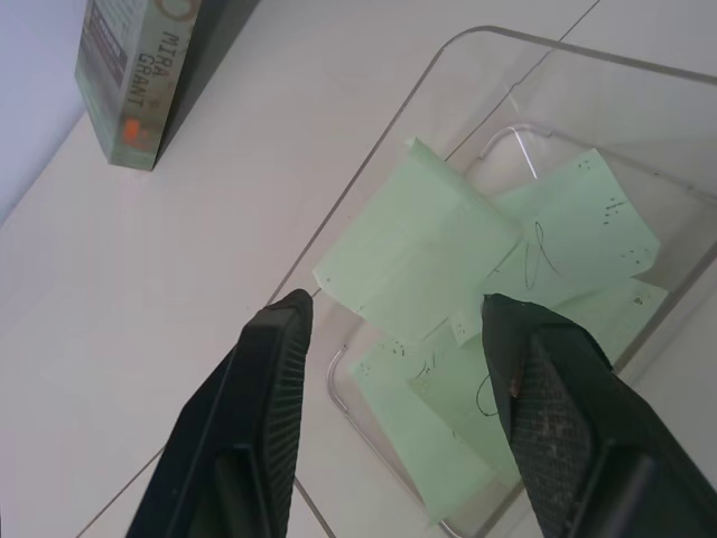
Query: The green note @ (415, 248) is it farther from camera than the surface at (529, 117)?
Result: No
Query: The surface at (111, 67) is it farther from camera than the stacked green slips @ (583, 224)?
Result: Yes
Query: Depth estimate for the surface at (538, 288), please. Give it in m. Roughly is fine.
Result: That's 0.15 m.
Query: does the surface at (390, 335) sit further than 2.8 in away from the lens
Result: Yes
